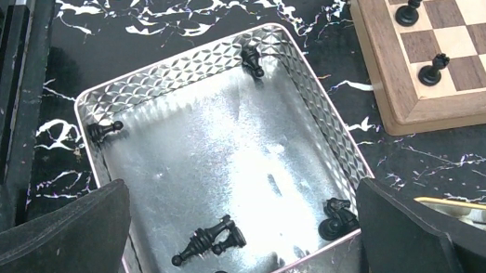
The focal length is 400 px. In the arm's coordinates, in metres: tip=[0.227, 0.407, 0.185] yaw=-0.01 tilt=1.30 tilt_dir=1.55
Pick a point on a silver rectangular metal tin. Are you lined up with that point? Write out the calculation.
Silver rectangular metal tin: at (227, 139)
Spot straight below the gripper: (239, 251)
Offset right in the picture ≈ -0.011 m
Offset up in the picture ≈ 0.089 m
Picture right, in the arm's axes = (cos(yaw), sin(yaw)) = (cos(-0.01), sin(-0.01)) = (1.000, -0.010)
Picture up, in the arm's axes = (-sin(yaw), cos(yaw)) = (0.010, 1.000)
Move = offset right × picture right + offset up × picture up = -0.011 × (1.000, -0.010) + 0.089 × (0.010, 1.000) = (-0.010, 0.089) m
New position = tip + move = (0.227, 0.407) + (-0.010, 0.089) = (0.217, 0.496) m
Distance to move = √((-0.010)² + 0.089²) = 0.090 m
Lined up (within 0.02 m)? 0.090 ≥ 0.02, so no
